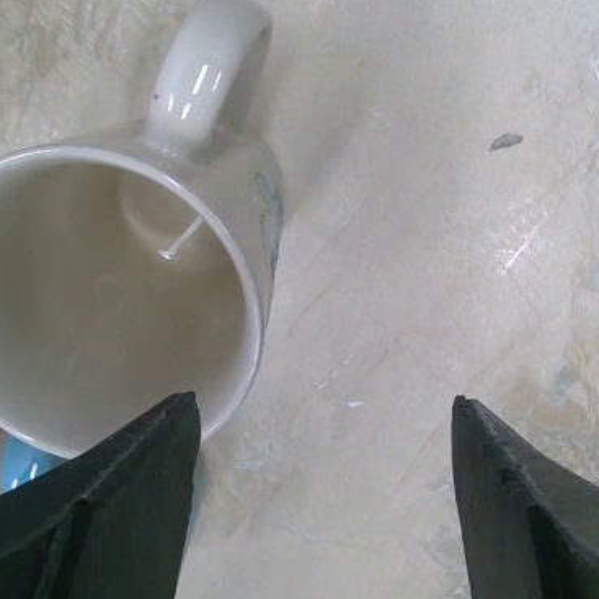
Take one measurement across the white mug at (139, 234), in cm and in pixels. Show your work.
Physical size ≈ 7.7 cm
Opposite edges: (67, 140), (252, 381)
Apparent size = sqrt((252 - 67)^2 + (381 - 140)^2) = 304 px
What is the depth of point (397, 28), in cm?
28.8
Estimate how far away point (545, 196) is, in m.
0.315
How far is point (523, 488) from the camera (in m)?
0.093
